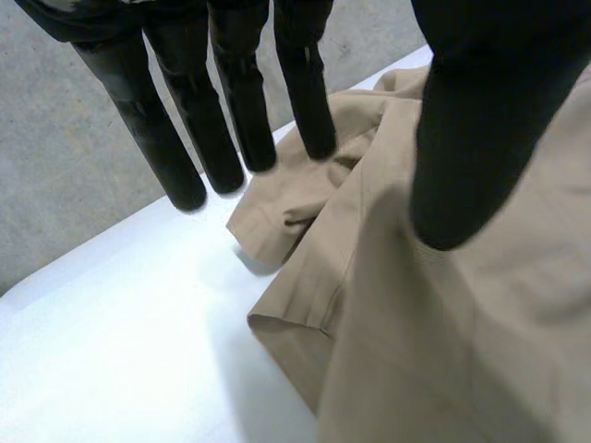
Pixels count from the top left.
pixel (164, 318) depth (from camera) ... 31.5 cm.
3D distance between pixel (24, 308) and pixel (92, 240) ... 16.8 cm.
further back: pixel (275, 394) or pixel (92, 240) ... Pixel (92, 240).
